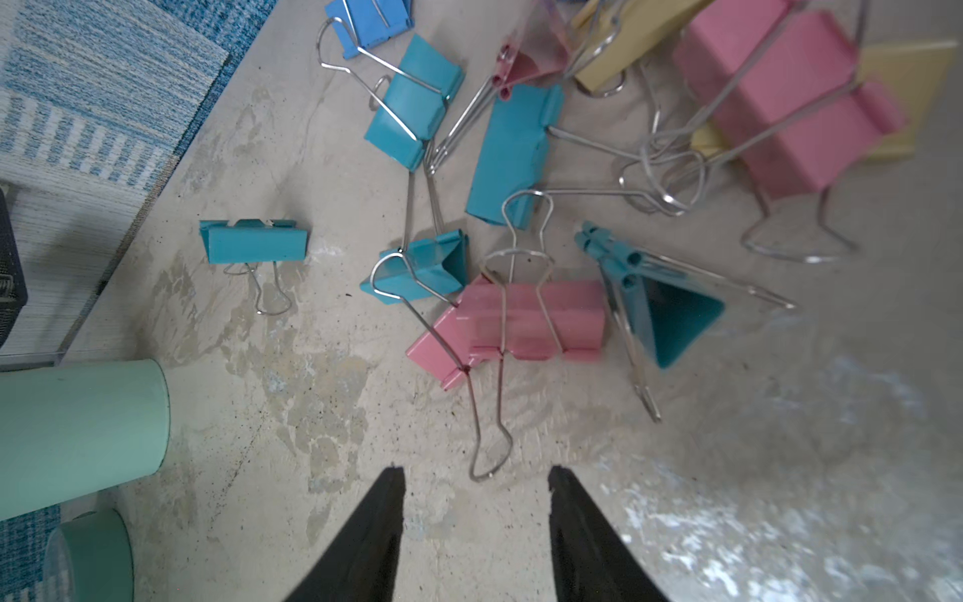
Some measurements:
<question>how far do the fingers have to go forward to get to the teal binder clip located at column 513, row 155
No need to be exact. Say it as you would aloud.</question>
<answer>Eight centimetres</answer>
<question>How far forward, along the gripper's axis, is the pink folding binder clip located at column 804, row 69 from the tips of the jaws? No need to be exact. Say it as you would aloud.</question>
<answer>Four centimetres</answer>
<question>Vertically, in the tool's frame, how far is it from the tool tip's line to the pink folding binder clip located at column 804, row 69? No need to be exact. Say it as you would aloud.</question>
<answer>Up: ten centimetres</answer>
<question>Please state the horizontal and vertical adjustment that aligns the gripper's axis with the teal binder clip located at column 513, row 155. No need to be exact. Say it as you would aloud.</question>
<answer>Right: one centimetre; up: eight centimetres</answer>
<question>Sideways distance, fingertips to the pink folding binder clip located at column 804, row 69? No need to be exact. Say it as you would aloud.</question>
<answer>Right: eight centimetres</answer>
